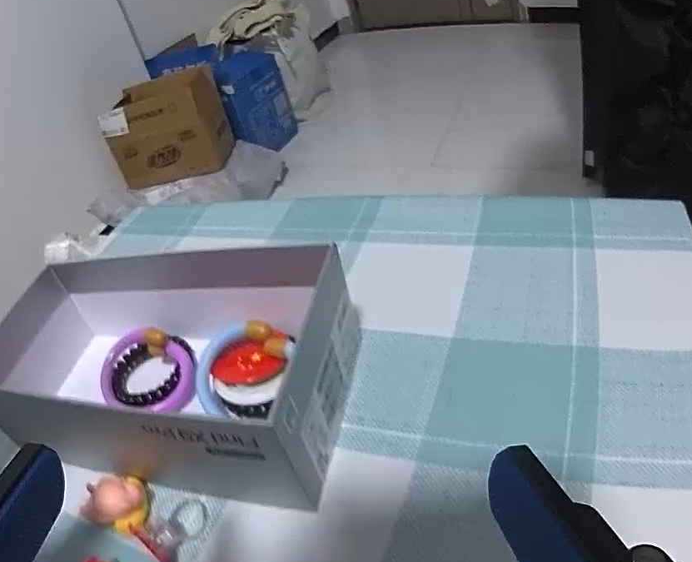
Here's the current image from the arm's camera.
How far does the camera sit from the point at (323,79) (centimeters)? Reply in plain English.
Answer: The camera is separated from the point at (323,79) by 167.9 centimetres.
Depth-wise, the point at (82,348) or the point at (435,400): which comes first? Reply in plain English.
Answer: Out of the point at (82,348) and the point at (435,400), closest to the camera is the point at (435,400).
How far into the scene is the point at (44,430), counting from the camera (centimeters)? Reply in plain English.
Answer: The depth of the point at (44,430) is 20.6 centimetres.
